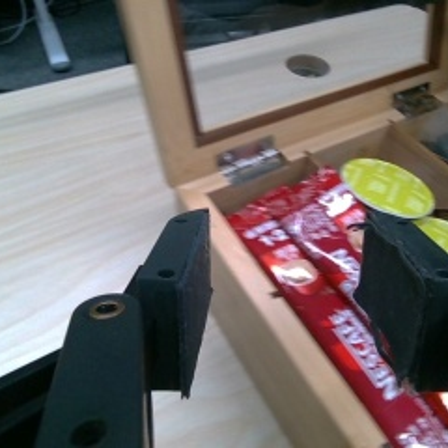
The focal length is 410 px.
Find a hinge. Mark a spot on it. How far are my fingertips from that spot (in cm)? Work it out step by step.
Where the fingertips would meet: pixel (288, 251), depth ≈ 11.4 cm
Hinge: pixel (252, 159), depth ≈ 23.1 cm
Forward = object depth − fingertip depth = 23.1 − 11.4 = 11.7 cm
Right of the fingertips ≈ -1.0 cm
Down from the fingertips ≈ -4.4 cm
Distance = √(forward² + right² + down²) = √(11.7² + (-1.0)² + (-4.4)²) = 12.5 cm
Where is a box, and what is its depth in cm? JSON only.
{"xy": [230, 99], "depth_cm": 23.2}
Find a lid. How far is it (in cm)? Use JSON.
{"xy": [258, 79], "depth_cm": 24.4}
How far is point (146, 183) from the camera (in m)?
0.316
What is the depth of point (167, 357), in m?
0.080
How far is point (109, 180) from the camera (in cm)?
31.7
